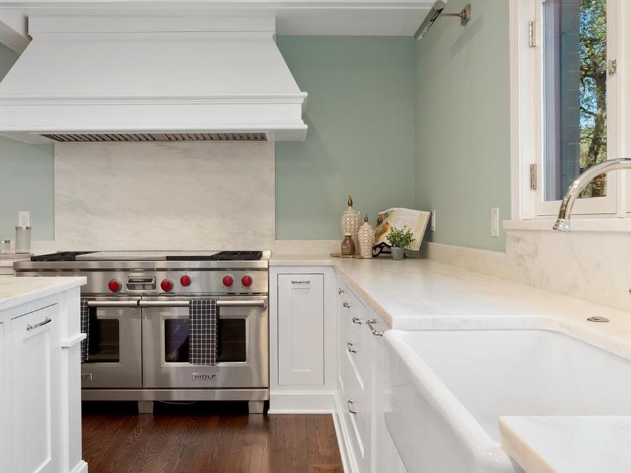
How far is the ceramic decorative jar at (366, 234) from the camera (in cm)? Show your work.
Edge pixels: (366, 214), (366, 258)
Physical size ≈ 27.9 cm
Size in the image = 258 - 214 = 44 px
Focal length ≈ 580 px
Distance = focal length * physical size / size in the image = 580 * 27.9 / 44 = 367.8 cm
